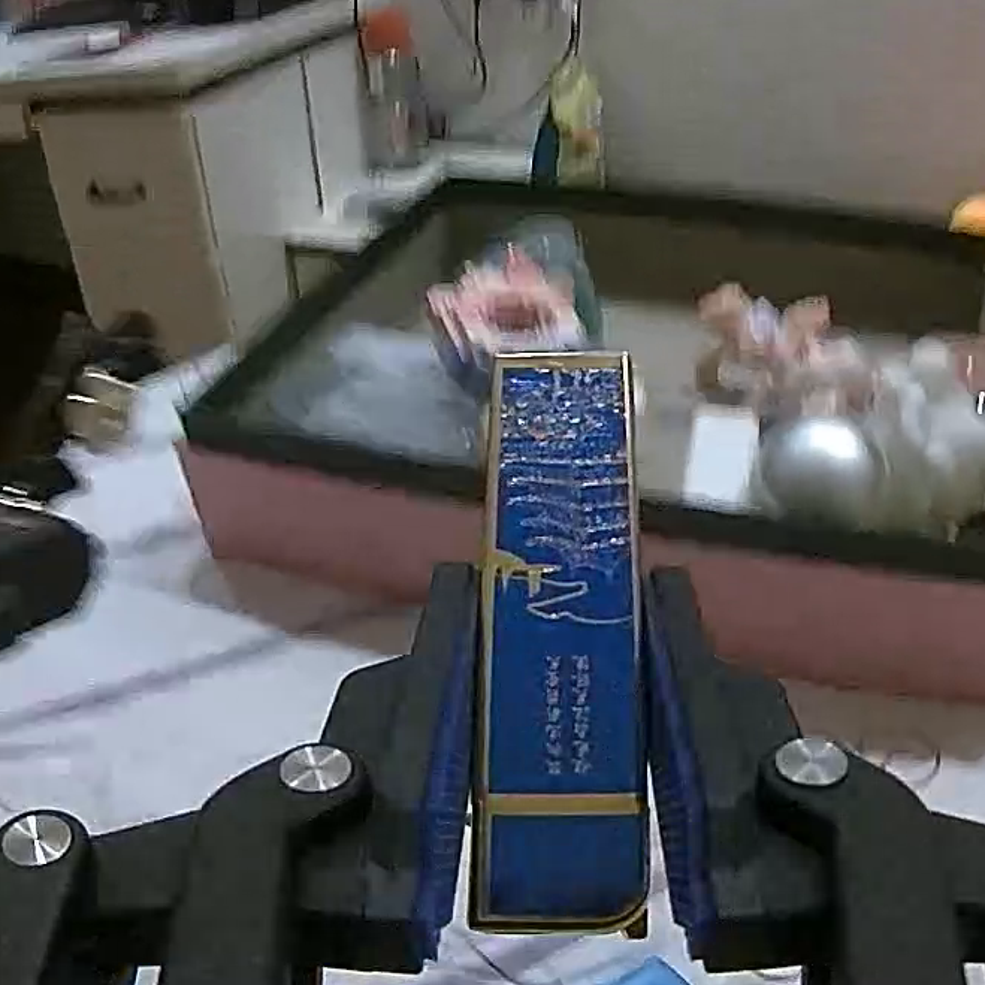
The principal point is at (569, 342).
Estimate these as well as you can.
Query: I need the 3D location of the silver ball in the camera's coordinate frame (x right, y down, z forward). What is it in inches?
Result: (2.9, 1.1, 9.6)
